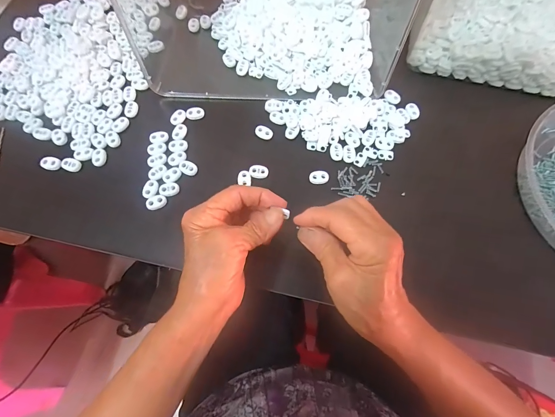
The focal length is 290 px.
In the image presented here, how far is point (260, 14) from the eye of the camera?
0.383m

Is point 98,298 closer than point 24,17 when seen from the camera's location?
No

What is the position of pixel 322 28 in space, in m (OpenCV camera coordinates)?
(0.060, -0.240, 0.382)

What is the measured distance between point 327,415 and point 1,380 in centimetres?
88.2

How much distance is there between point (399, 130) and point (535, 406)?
60.1 cm

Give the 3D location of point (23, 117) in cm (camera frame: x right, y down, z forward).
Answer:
(-31.8, -11.3, 35.6)

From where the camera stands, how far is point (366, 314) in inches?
8.20

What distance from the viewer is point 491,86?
0.388m

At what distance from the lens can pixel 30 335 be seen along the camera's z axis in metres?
0.774

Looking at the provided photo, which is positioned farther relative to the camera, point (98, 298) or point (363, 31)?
point (98, 298)

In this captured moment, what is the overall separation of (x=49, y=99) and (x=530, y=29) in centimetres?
61.9

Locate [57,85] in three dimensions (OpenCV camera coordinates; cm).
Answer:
(-28.0, -15.6, 36.3)

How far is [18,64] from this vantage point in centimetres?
38.2

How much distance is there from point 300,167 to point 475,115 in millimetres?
239

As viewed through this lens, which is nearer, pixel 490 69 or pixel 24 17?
pixel 490 69

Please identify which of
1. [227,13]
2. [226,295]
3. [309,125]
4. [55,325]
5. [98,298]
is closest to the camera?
[226,295]

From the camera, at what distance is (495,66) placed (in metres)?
0.357

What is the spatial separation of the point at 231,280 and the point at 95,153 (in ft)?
0.818

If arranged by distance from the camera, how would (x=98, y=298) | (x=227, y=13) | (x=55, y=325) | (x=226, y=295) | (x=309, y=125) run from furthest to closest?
(x=98, y=298) > (x=55, y=325) > (x=227, y=13) > (x=309, y=125) > (x=226, y=295)

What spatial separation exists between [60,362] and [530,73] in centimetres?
127.1

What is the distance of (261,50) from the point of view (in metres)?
0.384

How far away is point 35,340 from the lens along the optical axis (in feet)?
2.587

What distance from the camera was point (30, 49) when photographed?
392 mm
